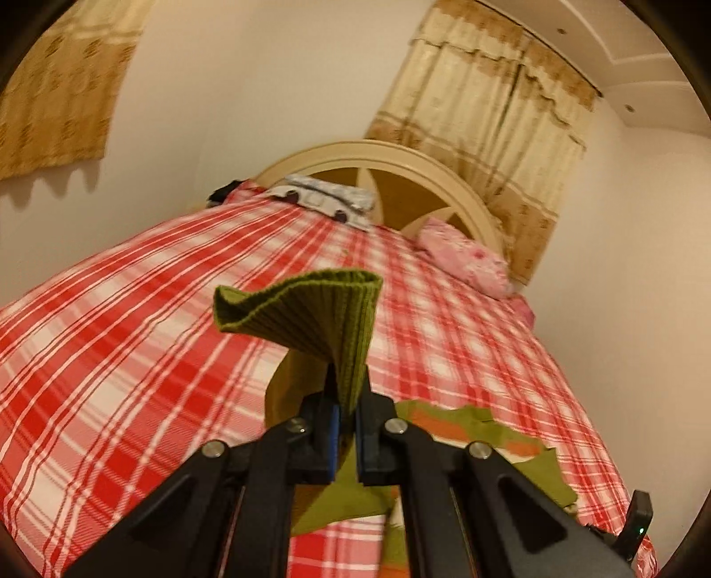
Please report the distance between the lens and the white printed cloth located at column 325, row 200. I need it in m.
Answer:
approx. 1.38 metres
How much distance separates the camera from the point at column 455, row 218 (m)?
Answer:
approx. 1.65 metres
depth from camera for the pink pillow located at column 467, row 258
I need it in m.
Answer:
approx. 1.37 metres
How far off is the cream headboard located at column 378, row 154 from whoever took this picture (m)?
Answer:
approx. 1.55 metres
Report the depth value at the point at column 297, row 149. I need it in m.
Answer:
approx. 1.61 metres
